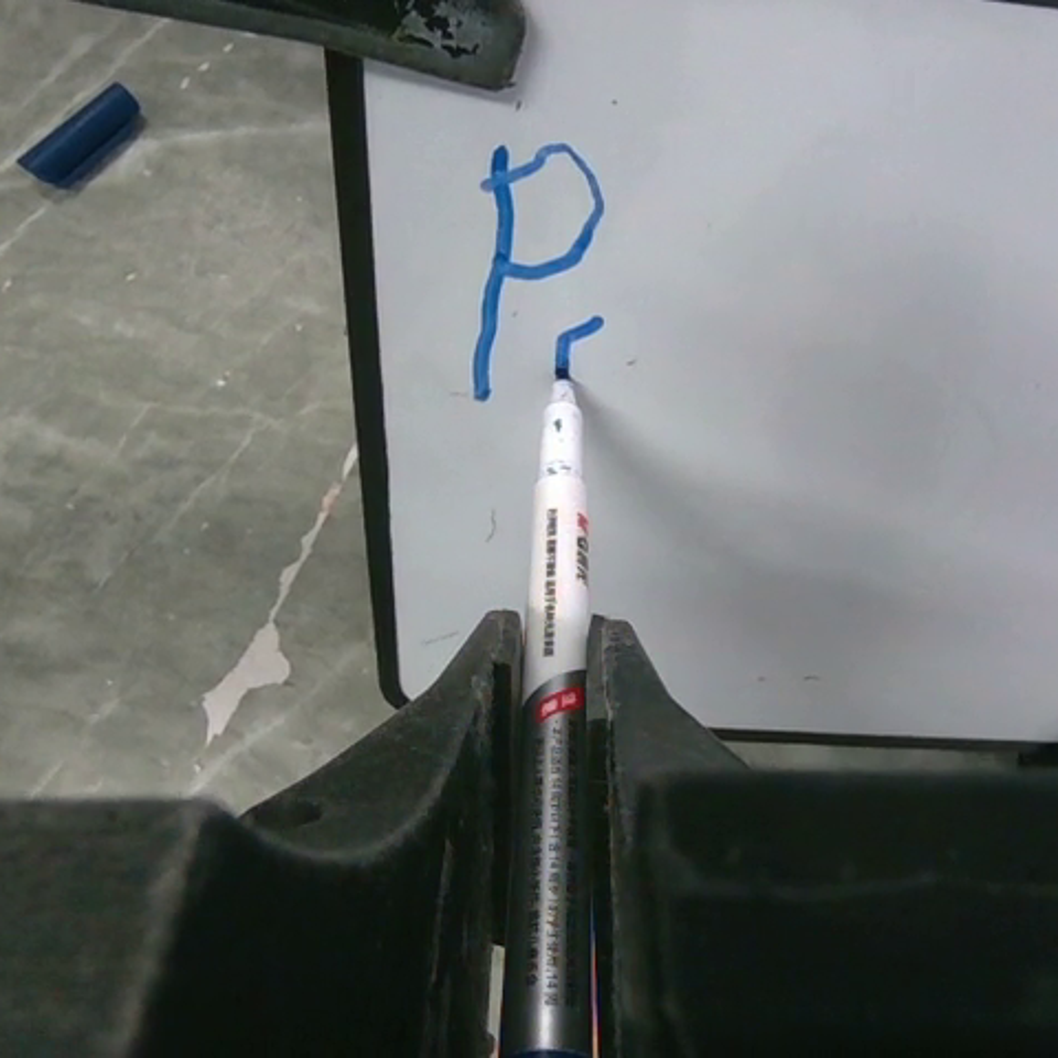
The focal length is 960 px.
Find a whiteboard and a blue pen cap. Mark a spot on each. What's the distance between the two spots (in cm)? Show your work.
Whiteboard: at (1048, 276), depth ≈ 18.4 cm
Blue pen cap: at (93, 133), depth ≈ 31.0 cm
Difference in the image plane ≈ 26.5 cm
Depth difference = 31.0 - 18.4 = 12.6 cm
Distance = √(difference in the image plane² + depth difference²) = √(26.5² + 12.6²) = 29.3 cm
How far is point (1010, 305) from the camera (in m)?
0.188
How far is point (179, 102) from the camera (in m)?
0.324
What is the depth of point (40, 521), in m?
0.297
